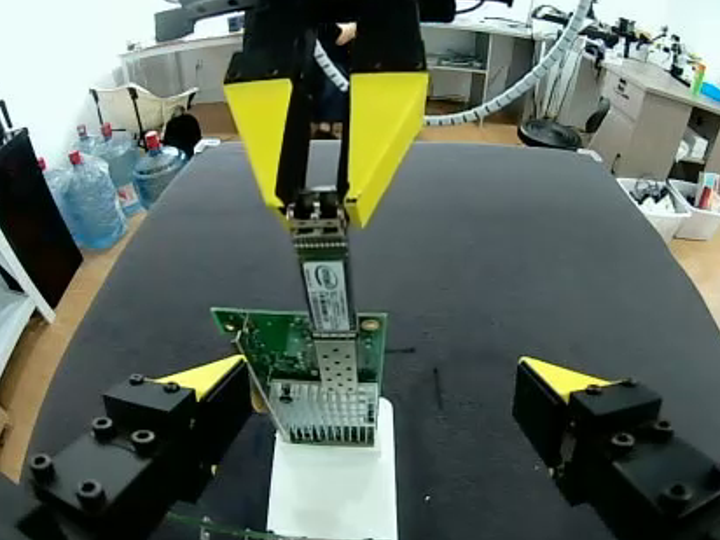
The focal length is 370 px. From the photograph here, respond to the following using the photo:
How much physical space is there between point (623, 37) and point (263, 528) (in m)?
2.270

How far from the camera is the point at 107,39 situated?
168.7 cm

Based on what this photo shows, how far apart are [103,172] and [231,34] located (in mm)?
1171

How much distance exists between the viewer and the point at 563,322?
30.2 centimetres

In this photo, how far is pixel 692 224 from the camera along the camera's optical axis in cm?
137.0

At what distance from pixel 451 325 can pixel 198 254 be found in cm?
27.1

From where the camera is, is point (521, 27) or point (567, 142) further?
point (521, 27)

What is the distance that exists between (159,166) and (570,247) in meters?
1.480

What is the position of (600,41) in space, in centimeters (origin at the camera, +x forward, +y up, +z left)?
(138.0, 120.4, -129.8)

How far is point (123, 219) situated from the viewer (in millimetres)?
1557

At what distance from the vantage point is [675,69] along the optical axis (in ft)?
5.435

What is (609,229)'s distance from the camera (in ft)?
1.284

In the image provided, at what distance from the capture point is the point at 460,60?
2.216 meters

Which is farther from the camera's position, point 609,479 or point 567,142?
point 567,142

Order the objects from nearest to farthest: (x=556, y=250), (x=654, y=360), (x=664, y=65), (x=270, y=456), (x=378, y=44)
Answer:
1. (x=378, y=44)
2. (x=270, y=456)
3. (x=654, y=360)
4. (x=556, y=250)
5. (x=664, y=65)

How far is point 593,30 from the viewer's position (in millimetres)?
1341

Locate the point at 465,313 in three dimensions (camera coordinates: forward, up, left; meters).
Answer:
(0.317, -0.040, -0.093)
